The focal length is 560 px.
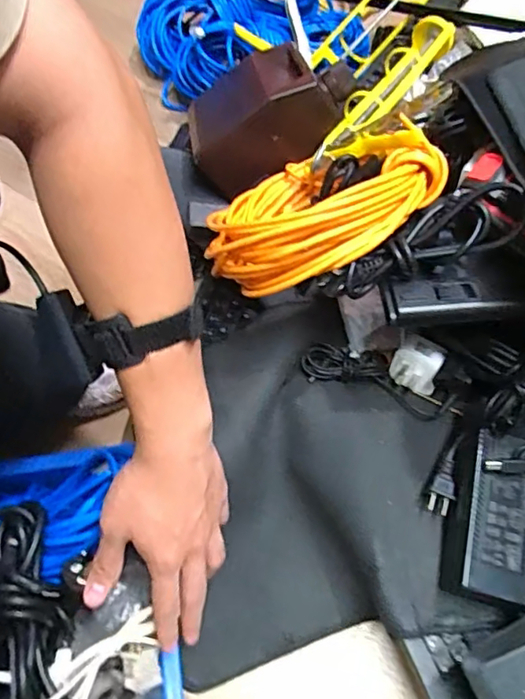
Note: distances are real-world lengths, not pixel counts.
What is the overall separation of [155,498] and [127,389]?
0.08m

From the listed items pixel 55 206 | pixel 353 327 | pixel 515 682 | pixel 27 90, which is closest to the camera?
pixel 27 90

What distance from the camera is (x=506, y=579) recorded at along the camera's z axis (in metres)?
0.45

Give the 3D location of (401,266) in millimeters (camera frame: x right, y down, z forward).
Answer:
(120, -73, 472)

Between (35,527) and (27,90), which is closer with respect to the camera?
(27,90)

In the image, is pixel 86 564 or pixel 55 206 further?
pixel 86 564

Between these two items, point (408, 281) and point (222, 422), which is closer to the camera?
point (408, 281)

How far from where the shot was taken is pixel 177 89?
2.639 feet

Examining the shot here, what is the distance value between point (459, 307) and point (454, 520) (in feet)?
0.62

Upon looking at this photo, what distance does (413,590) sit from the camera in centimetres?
48.4

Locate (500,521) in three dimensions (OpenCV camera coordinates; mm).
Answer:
(200, 142, 468)

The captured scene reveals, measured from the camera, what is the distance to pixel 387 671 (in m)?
0.53

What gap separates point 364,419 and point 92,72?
391 mm

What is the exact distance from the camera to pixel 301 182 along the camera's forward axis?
619 mm

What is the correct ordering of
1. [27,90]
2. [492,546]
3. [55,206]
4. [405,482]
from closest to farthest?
[27,90] < [55,206] < [492,546] < [405,482]

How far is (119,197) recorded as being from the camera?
32.5 cm

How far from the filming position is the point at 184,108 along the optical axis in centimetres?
80.9

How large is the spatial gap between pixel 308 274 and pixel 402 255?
8.3 cm

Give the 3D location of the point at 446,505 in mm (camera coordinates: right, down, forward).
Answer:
(167, 137, 503)

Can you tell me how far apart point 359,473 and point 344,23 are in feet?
2.04

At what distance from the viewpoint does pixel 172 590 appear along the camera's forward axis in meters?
0.44

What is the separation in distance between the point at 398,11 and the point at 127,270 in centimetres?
65.4

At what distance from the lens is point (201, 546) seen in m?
0.45
